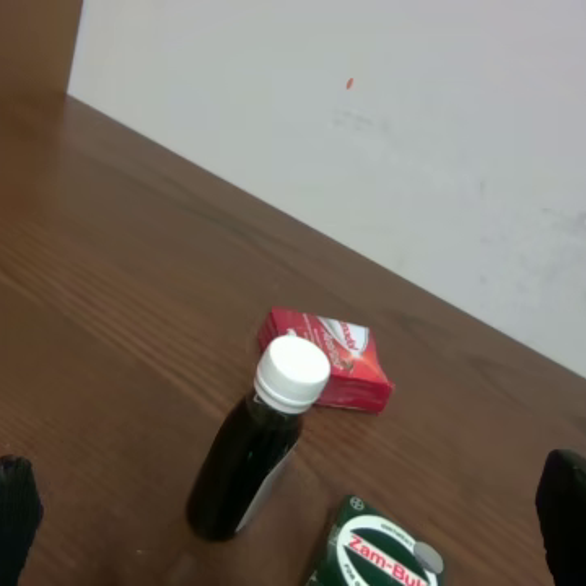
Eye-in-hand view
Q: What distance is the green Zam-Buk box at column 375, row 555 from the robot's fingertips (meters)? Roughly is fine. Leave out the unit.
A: 0.20
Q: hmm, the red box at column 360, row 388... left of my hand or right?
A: right
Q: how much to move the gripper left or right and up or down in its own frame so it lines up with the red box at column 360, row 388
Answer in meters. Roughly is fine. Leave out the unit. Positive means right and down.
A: (0.06, 0.15)
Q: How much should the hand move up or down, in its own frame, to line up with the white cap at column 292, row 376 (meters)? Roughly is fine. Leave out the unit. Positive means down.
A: 0.05
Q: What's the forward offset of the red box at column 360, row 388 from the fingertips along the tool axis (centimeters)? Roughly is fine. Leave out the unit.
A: 24
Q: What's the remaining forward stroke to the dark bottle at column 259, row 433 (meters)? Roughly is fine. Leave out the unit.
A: 0.11
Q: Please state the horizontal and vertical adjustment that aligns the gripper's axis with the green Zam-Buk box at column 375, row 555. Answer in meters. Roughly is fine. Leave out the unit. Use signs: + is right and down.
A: (0.05, 0.16)
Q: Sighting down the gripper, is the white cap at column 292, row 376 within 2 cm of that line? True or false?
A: False
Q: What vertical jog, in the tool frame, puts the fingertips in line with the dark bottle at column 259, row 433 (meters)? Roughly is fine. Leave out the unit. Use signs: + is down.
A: 0.08
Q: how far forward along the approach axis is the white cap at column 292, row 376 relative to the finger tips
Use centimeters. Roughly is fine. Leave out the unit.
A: 11
